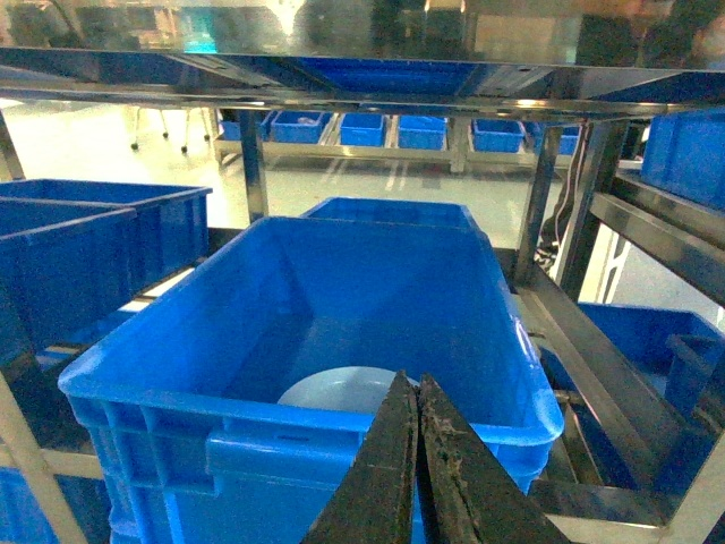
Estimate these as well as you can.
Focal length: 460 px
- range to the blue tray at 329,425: 25 centimeters
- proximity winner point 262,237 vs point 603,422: point 603,422
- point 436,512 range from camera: 8 centimeters
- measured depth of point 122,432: 29 centimeters
